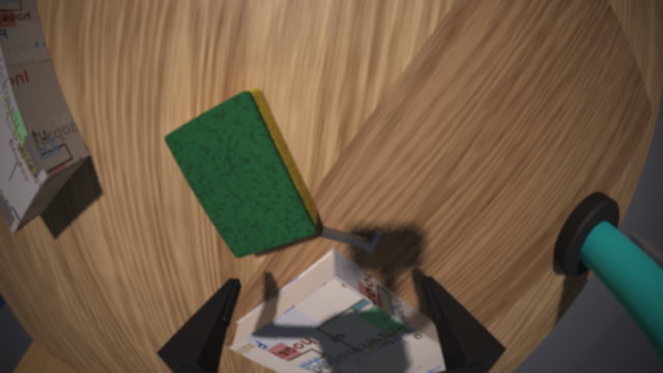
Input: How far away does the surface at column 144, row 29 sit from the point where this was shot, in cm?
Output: 12
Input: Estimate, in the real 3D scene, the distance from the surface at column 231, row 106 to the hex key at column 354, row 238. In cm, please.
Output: 11
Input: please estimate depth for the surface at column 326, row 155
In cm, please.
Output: 16
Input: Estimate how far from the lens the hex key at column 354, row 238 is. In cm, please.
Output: 18
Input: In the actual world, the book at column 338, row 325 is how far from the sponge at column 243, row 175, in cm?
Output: 12
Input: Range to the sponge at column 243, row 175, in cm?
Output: 14
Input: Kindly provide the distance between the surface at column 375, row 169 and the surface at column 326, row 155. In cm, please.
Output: 3
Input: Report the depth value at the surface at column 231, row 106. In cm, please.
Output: 12
